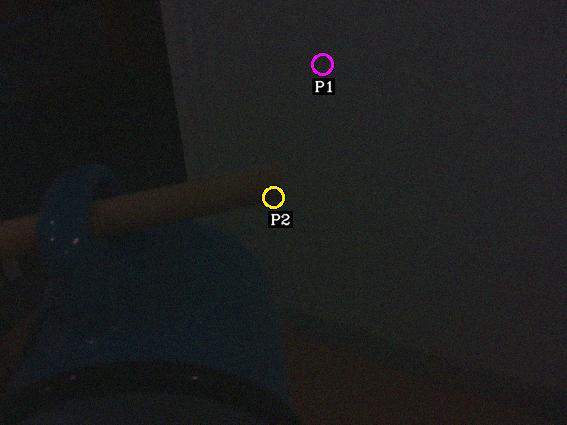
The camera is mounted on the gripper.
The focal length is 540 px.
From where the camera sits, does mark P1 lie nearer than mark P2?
No.
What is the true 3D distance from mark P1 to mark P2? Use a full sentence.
Measured point to point, mark P1 and mark P2 are 565 mm apart.
